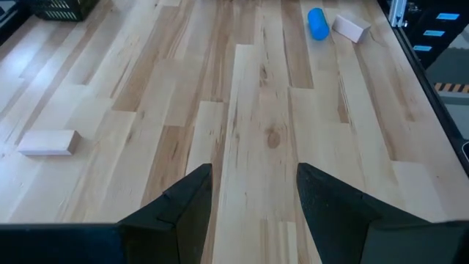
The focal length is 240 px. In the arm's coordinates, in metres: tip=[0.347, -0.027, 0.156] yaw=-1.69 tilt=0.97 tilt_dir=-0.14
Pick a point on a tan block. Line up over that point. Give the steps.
Tan block: at (42, 142)
Going straight down, the gripper lands at: (240, 247)
Error right in the image ≈ -0.249 m
Error up in the image ≈ 0.115 m
Image right, in the arm's axes = (cos(yaw), sin(yaw)) = (cos(-1.69), sin(-1.69)) = (-0.119, -0.993)
Image up, in the arm's axes = (-sin(yaw), cos(yaw)) = (0.993, -0.119)
Move = error right * image right + error up * image up = -0.249 * (-0.119, -0.993) + 0.115 * (0.993, -0.119) = (0.144, 0.234) m
New position = tip + move = (0.347, -0.027) + (0.144, 0.234) = (0.491, 0.207) m
Distance to move = sqrt(0.144^2 + 0.234^2) = 0.275 m
Lined up to begin with (within 0.02 m)? 0.275 >= 0.02, so no
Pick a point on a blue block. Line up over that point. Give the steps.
Blue block: at (316, 18)
Going straight down, the gripper lands at: (240, 247)
Error right in the image ≈ 0.145 m
Error up in the image ≈ 0.392 m
Image right, in the arm's axes = (cos(yaw), sin(yaw)) = (cos(-1.69), sin(-1.69)) = (-0.119, -0.993)
Image up, in the arm's axes = (-sin(yaw), cos(yaw)) = (0.993, -0.119)
Move = error right * image right + error up * image up = 0.145 * (-0.119, -0.993) + 0.392 * (0.993, -0.119) = (0.372, -0.191) m
New position = tip + move = (0.347, -0.027) + (0.372, -0.191) = (0.719, -0.218) m
Distance to move = sqrt(0.372^2 + (-0.191)^2) = 0.418 m
Lined up to begin with (within 0.02 m)? 0.418 >= 0.02, so no
